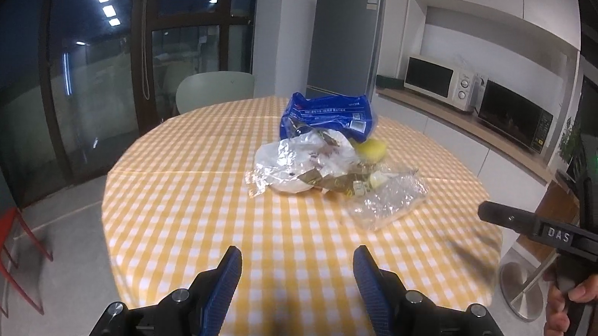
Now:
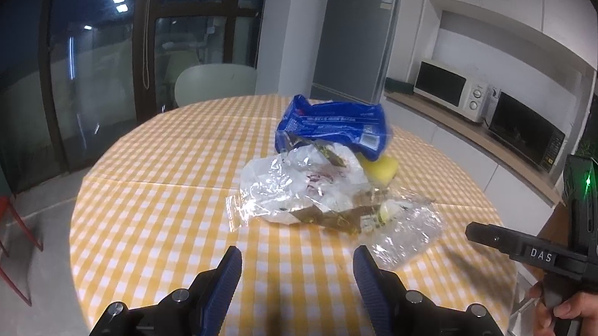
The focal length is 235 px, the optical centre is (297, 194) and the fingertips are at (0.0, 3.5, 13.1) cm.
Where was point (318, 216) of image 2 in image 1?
[319, 179]
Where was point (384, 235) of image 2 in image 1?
[373, 195]
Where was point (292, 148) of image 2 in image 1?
[295, 134]
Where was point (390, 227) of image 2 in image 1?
[379, 190]
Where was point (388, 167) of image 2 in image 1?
[377, 148]
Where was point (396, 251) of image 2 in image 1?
[384, 204]
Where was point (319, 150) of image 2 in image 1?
[317, 134]
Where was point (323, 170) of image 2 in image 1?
[321, 149]
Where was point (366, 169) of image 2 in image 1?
[357, 150]
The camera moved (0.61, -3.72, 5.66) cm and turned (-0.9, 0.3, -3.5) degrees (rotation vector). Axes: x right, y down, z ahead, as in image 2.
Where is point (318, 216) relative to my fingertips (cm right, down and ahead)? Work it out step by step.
Match in image 1: (319, 179)
Lens distortion: small
With the camera's turn undone = (319, 179) rotated by (0.9, -0.3, 3.5) degrees = (319, 177)
Shift in y = 177 - 216 = -39 px
Pixels from centre = 177 - 194 = -17 px
Depth = (focal length * move down - pixels from centre * move ahead) / shift = (235 * (-3.72) - (-17) * 5.66) / (-39) = (-874.2 - (-96.22)) / (-39) = -777.98 / (-39) = 19.9 cm
Right of the camera = (x - centre x) * depth / focal length = (318 - 297) * 19.9 / 235 = 1.8 cm
Down from the camera = (y - centre y) * depth / focal length = (216 - 194) * 19.9 / 235 = 1.9 cm
From the fingertips = (right, down, depth) - fingertips = (1.8, 1.9, 19.9) - (0.0, 3.5, 13.1) = (1.8, -1.6, 6.8) cm
Between the fingers? no
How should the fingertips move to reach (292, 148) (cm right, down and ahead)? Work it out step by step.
Match in image 1: (295, 134)
Lens distortion: small
With the camera's turn undone = (295, 134) rotated by (0.9, -0.3, 3.5) degrees = (298, 130)
Shift in y = 130 - 148 = -18 px
Pixels from centre = 130 - 194 = -64 px
Depth = (focal length * move down - pixels from centre * move ahead) / shift = (235 * (-3.72) - (-64) * 5.66) / (-18) = (-874.2 - (-362.24)) / (-18) = -511.96 / (-18) = 28.4 cm
Right of the camera = (x - centre x) * depth / focal length = (292 - 297) * 28.4 / 235 = -0.6 cm
Down from the camera = (y - centre y) * depth / focal length = (148 - 194) * 28.4 / 235 = -5.6 cm
From the fingertips = (right, down, depth) - fingertips = (-0.6, -5.6, 28.4) - (0.0, 3.5, 13.1) = (-0.6, -9.1, 15.3) cm
Between the fingers? no
